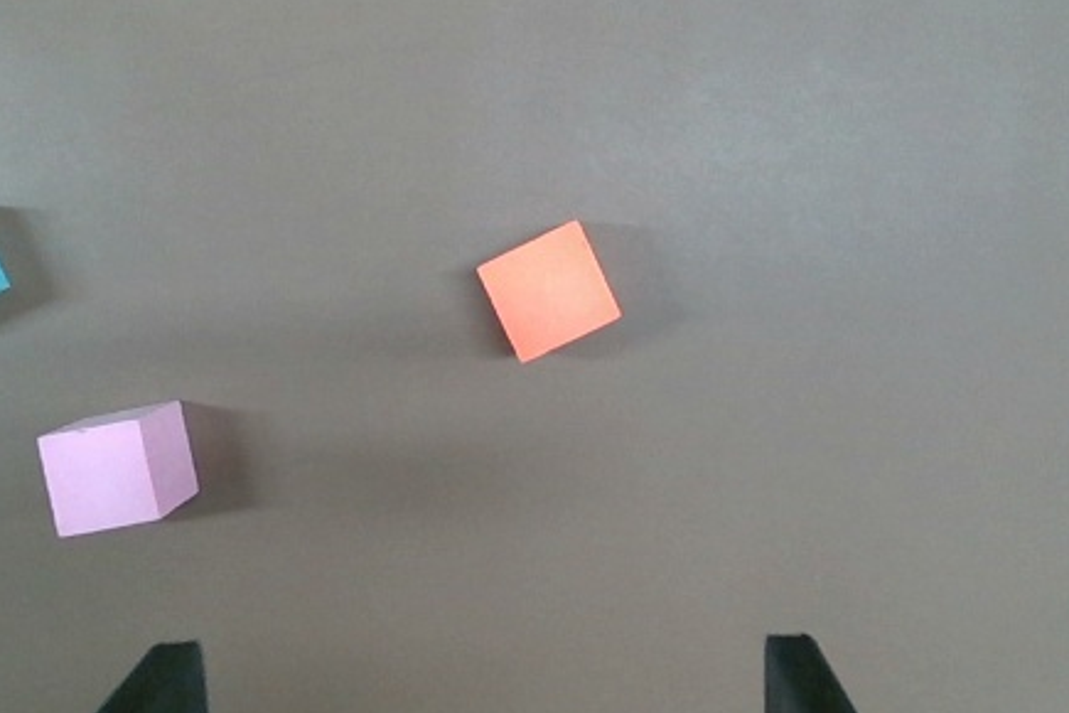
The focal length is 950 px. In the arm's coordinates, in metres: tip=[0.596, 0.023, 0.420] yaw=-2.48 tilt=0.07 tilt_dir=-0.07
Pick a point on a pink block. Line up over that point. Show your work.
Pink block: at (116, 470)
Where the gripper would land: (566, 355)
Offset right in the picture ≈ -0.254 m
Offset up in the picture ≈ -0.056 m
Picture right, in the arm's axes = (cos(yaw), sin(yaw)) = (cos(-2.48), sin(-2.48)) = (-0.789, -0.614)
Picture up, in the arm's axes = (-sin(yaw), cos(yaw)) = (0.614, -0.789)
Move = offset right × picture right + offset up × picture up = -0.254 × (-0.789, -0.614) + (-0.056) × (0.614, -0.789) = (0.166, 0.200) m
Goal = tip + move = (0.596, 0.023) + (0.166, 0.200) = (0.762, 0.223) m
Length of the move = √(0.166² + 0.200²) = 0.260 m
Lined up to begin with (within 0.02 m)? 0.260 ≥ 0.02, so no
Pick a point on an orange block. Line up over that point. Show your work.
Orange block: at (549, 288)
Where the gripper would land: (566, 355)
Offset right in the picture ≈ -0.008 m
Offset up in the picture ≈ 0.044 m
Picture right, in the arm's axes = (cos(yaw), sin(yaw)) = (cos(-2.48), sin(-2.48)) = (-0.789, -0.614)
Picture up, in the arm's axes = (-sin(yaw), cos(yaw)) = (0.614, -0.789)
Move = offset right × picture right + offset up × picture up = -0.008 × (-0.789, -0.614) + 0.044 × (0.614, -0.789) = (0.033, -0.030) m
Goal = tip + move = (0.596, 0.023) + (0.033, -0.030) = (0.629, -0.007) m
Length of the move = √(0.033² + (-0.030)²) = 0.045 m
Lined up to begin with (within 0.02 m)? 0.045 ≥ 0.02, so no
